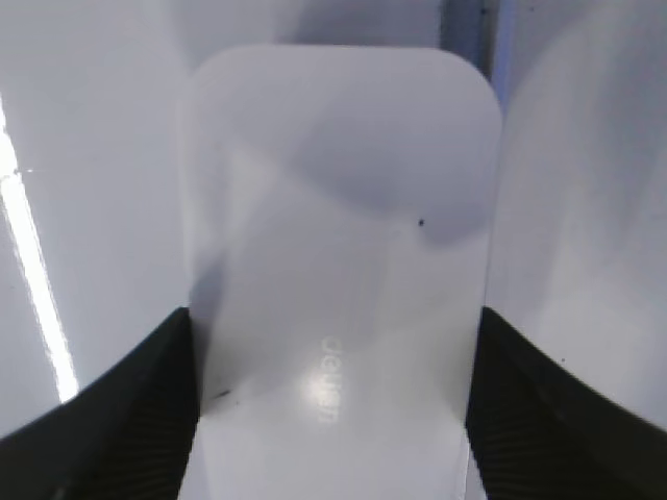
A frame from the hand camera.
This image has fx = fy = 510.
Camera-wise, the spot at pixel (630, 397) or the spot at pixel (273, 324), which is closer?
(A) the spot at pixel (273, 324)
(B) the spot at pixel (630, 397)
A
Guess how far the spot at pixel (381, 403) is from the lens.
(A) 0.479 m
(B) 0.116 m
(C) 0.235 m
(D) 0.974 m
B
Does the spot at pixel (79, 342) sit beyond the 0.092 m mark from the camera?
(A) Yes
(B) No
A
